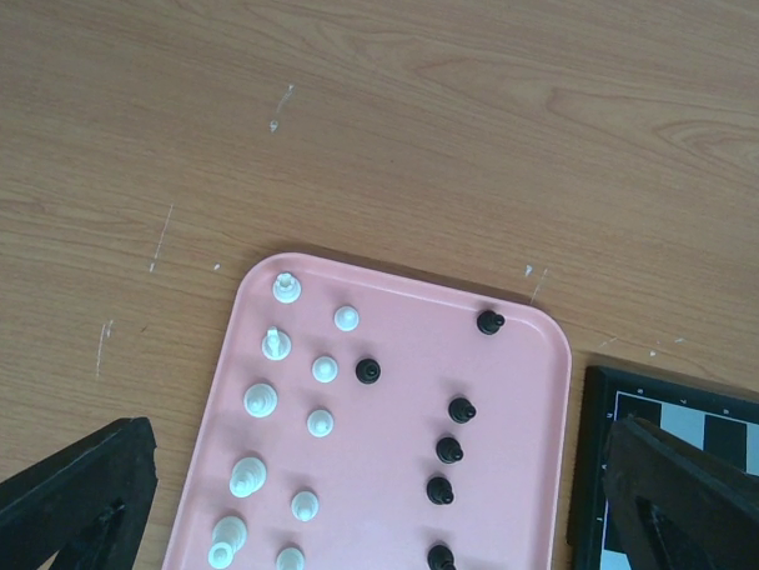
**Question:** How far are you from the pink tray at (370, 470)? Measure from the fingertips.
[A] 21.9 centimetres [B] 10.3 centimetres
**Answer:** [A]

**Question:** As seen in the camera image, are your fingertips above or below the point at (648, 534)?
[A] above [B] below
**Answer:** [A]

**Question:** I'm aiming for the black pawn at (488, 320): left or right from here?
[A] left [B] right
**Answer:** [B]

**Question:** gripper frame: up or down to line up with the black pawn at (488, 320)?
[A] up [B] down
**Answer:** [B]

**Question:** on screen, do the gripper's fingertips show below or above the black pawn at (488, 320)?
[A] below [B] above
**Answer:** [A]

